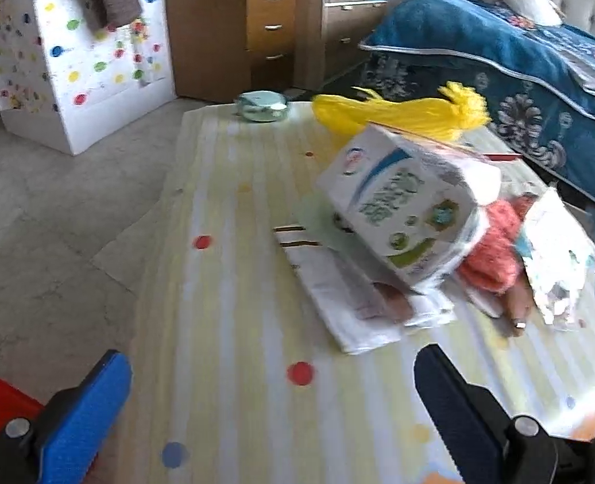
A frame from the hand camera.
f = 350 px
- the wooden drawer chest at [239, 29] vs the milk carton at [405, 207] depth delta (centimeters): 91.7
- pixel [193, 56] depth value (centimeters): 127.4
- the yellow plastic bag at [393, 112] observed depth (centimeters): 27.1
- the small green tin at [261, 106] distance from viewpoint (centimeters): 38.0
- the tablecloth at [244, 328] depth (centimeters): 19.4
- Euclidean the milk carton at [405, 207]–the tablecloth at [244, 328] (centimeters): 11.6
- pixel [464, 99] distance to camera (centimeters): 24.7
